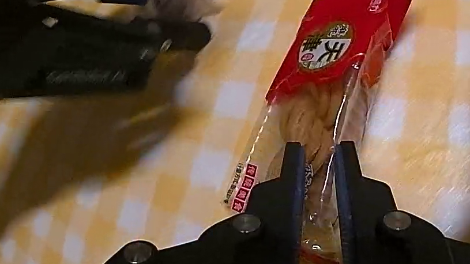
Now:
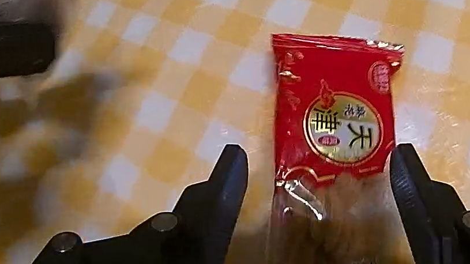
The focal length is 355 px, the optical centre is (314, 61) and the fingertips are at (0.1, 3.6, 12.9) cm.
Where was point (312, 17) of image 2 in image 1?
[256, 102]
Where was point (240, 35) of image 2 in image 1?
[192, 131]
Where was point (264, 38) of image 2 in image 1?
[216, 131]
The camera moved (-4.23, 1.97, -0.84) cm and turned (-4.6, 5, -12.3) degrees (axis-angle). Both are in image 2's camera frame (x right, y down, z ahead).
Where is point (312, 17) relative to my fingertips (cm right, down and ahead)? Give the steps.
Match in image 1: (256, 102)
Lens distortion: small
Without the rotation = (256, 102) rotated by (4.6, -5, 12.3) degrees = (220, 57)
Parallax in x = 220 − 312 = -92 px
Pixels from centre = 220 − 314 = -94 px
Depth = (focal length × move right − pixels from centre × move ahead) ÷ parallax = (355 × (-4.23) − (-94) × (-0.84)) ÷ (-92) = (-1501.65 − 78.96) ÷ (-92) = -1580.61 ÷ (-92) = 17.2 cm
Right of the camera = (x − centre x) × depth ÷ focal length = (312 − 314) × 17.2 ÷ 355 = -0.1 cm
Down from the camera = (y − centre y) × depth ÷ focal length = (17 − 61) × 17.2 ÷ 355 = -2.1 cm
From the fingertips = (right, down, depth) − fingertips = (-0.1, -2.1, 17.2) − (0.1, 3.6, 12.9) = (-0.2, -5.7, 4.3) cm
Would the fingertips close on that exact spot? no
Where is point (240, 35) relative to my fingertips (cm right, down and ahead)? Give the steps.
Match in image 1: (192, 131)
Lens distortion: small
Without the rotation = (192, 131) rotated by (4.6, -5, 12.3) degrees = (148, 72)
Parallax in x = 148 − 240 = -92 px
Pixels from centre = 148 − 314 = -166 px
Depth = (focal length × move right − pixels from centre × move ahead) ÷ parallax = (355 × (-4.23) − (-166) × (-0.84)) ÷ (-92) = (-1501.65 − 139.44) ÷ (-92) = -1641.09 ÷ (-92) = 17.8 cm
Right of the camera = (x − centre x) × depth ÷ focal length = (240 − 314) × 17.8 ÷ 355 = -3.7 cm
Down from the camera = (y − centre y) × depth ÷ focal length = (35 − 61) × 17.8 ÷ 355 = -1.3 cm
From the fingertips = (right, down, depth) − fingertips = (-3.7, -1.3, 17.8) − (0.1, 3.6, 12.9) = (-3.8, -4.9, 4.9) cm
Would the fingertips close on that exact spot? no
